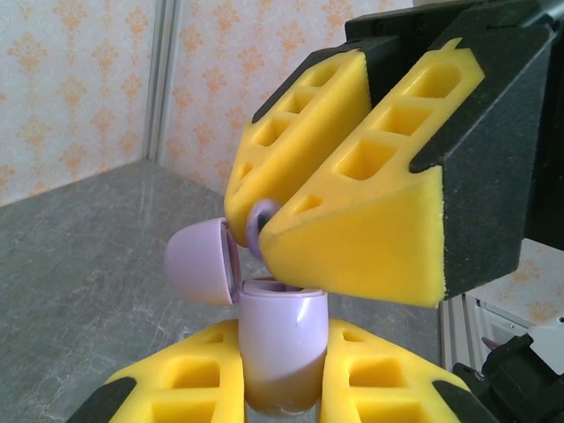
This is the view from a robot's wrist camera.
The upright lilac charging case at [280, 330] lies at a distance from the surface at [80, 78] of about 696 mm.
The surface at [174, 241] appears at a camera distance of 80 mm.
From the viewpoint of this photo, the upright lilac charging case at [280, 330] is 68 mm away.
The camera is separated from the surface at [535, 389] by 345 mm.
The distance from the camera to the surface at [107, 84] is 665 mm.
